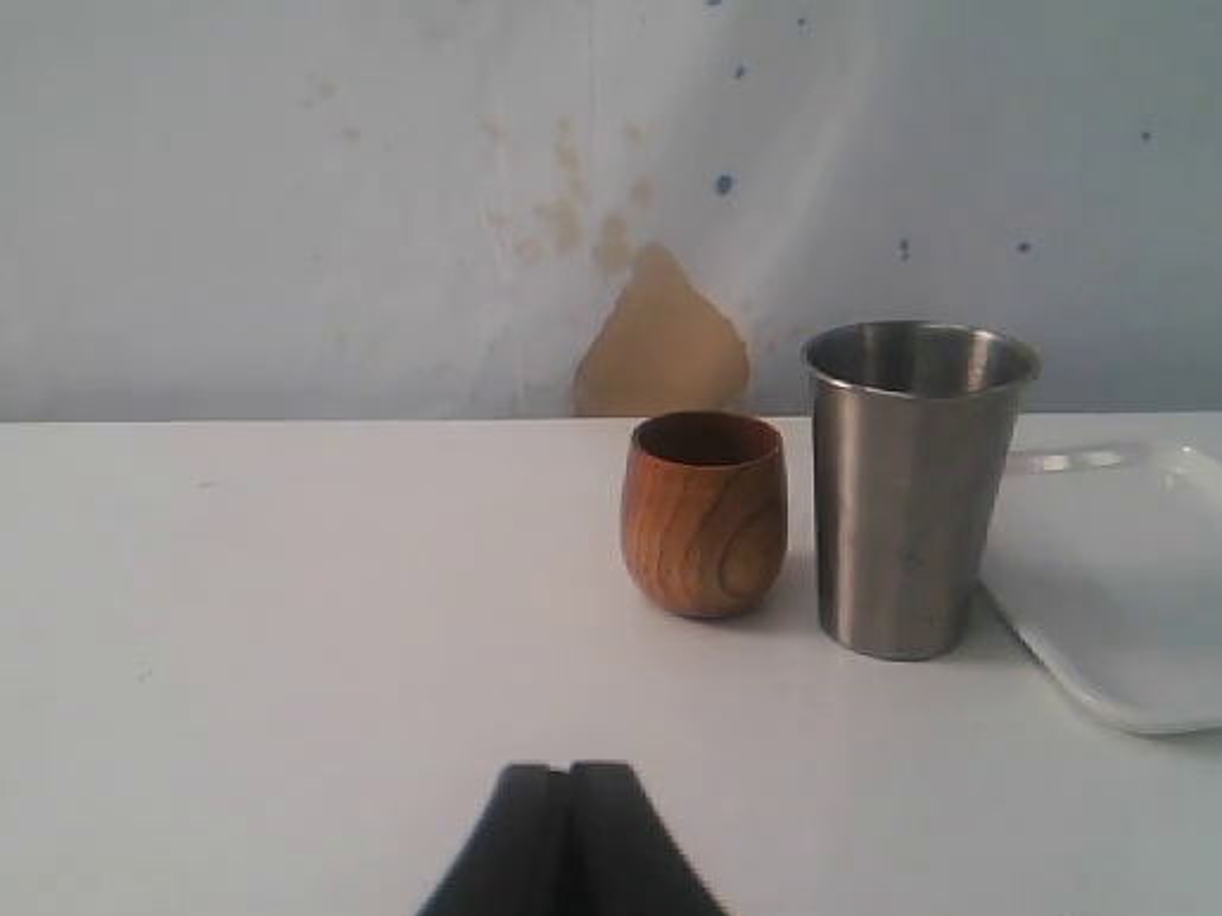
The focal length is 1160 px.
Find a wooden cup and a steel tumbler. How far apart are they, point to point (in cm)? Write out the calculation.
Wooden cup: pixel (705, 511), depth: about 47.4 cm
Steel tumbler: pixel (912, 487), depth: about 43.3 cm
Gap in the image plane: about 7.1 cm
Depth gap = 47.4 - 43.3 = 4.1 cm
Total distance = sqrt(gap in the image plane^2 + depth gap^2) = sqrt(7.1^2 + 4.1^2) = 8.2 cm
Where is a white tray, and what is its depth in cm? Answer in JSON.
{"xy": [1182, 594], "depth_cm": 50.9}
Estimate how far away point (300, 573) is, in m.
0.560
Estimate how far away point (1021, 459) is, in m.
0.634
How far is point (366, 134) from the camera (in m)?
0.683
